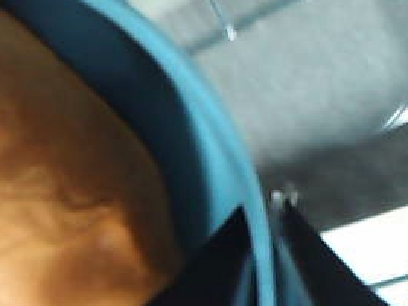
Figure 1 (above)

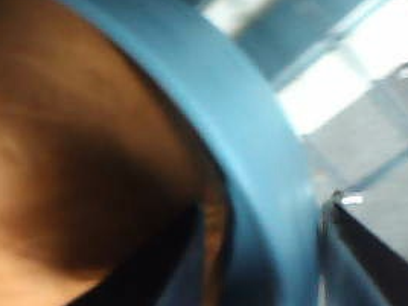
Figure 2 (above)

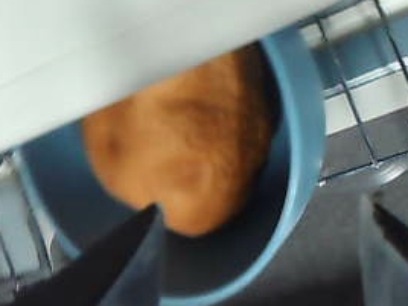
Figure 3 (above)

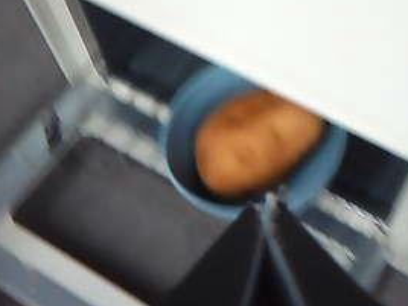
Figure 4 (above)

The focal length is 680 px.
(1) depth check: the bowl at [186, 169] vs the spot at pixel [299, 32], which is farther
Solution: bowl at [186, 169]
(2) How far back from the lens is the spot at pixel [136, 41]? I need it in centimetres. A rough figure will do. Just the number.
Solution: 54
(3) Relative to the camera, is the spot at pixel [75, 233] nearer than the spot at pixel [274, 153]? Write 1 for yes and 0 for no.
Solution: 0
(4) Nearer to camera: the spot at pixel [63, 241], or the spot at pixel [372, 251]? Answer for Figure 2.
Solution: spot at pixel [372, 251]
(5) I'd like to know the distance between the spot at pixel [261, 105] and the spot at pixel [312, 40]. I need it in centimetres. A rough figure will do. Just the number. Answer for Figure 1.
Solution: 4
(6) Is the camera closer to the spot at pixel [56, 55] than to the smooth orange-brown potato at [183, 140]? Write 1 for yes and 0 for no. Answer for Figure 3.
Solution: 1
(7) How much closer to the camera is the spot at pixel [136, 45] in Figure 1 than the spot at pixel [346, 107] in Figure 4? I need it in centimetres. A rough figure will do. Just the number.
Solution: 22
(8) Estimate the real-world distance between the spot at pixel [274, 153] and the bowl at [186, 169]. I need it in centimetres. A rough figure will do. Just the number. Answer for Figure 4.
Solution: 6
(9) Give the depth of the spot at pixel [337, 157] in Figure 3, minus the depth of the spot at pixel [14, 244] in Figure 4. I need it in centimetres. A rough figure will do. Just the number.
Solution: -19
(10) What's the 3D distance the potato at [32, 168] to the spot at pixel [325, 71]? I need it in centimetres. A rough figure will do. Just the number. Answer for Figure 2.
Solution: 13
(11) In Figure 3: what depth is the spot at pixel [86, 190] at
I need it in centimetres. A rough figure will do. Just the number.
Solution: 26
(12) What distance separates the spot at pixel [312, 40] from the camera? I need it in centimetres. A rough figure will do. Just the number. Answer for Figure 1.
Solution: 25
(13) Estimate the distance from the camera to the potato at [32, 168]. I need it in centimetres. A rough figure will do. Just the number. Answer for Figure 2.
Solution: 13
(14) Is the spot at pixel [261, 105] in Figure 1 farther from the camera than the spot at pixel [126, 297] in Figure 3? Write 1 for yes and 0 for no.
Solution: 1
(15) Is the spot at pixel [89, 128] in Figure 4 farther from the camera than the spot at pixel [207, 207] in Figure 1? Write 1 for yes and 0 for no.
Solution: 1
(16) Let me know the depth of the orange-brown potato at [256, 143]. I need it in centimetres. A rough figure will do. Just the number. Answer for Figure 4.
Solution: 43
